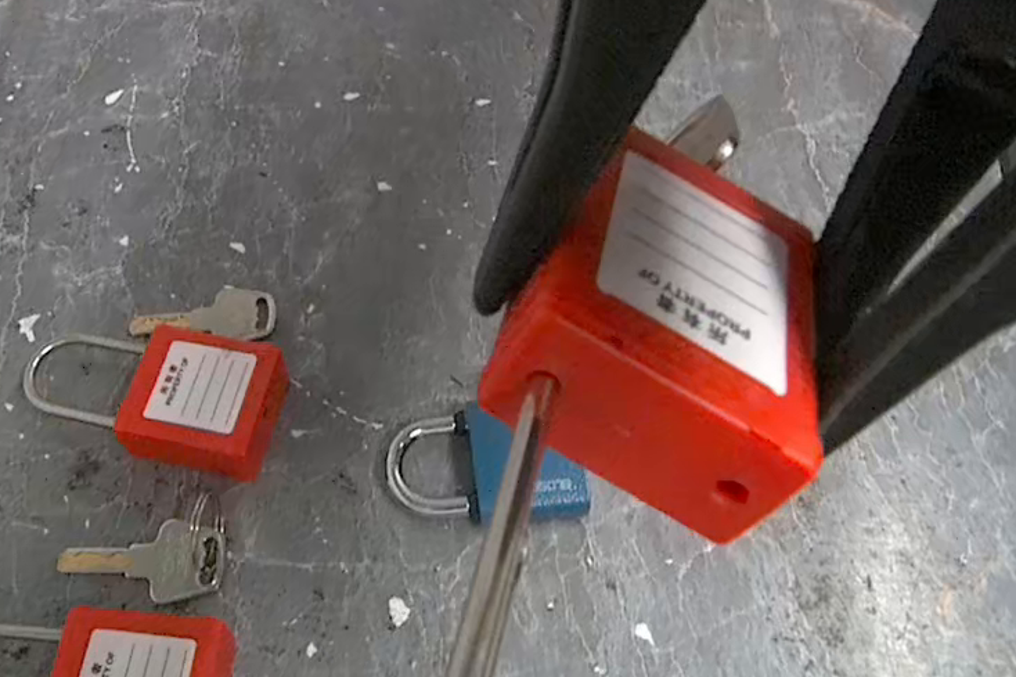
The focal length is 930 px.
Input: Is the width of the red padlock seen at column 659, row 314 shorter than 2 cm? (yes/no)
Output: no
Input: Tell me if the blue padlock seen at column 474, row 447 is up or down from the red padlock seen at column 659, row 314 in this photo.
Output: down
Input: is the red padlock seen at column 659, row 314 closer to the camera than the blue padlock seen at column 474, row 447 or farther? one word please
Output: closer
